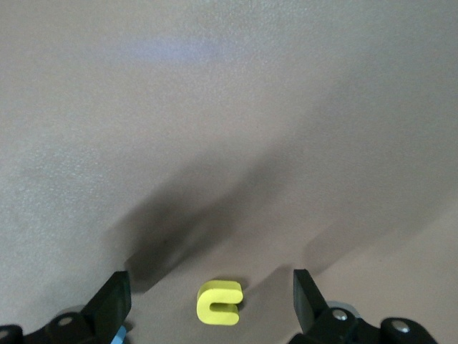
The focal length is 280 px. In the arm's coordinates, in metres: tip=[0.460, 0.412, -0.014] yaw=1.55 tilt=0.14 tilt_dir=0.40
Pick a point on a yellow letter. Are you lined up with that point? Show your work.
Yellow letter: pixel (218, 297)
Spot straight below the gripper: (212, 274)
Offset right in the image ~ 0.003 m
Offset up in the image ~ -0.003 m
Image right, in the arm's axes = (cos(yaw), sin(yaw)) = (cos(1.55), sin(1.55)) = (0.021, 1.000)
Image up, in the arm's axes = (-sin(yaw), cos(yaw)) = (-1.000, 0.021)
Move = offset right * image right + offset up * image up = 0.003 * (0.021, 1.000) + (-0.003) * (-1.000, 0.021) = (0.003, 0.003) m
Target = tip + move = (0.460, 0.412) + (0.003, 0.003) = (0.463, 0.415) m
Length of the move = sqrt(0.003**2 + 0.003**2) = 0.004 m
Lined up (within 0.02 m)? 0.004 < 0.02, so yes
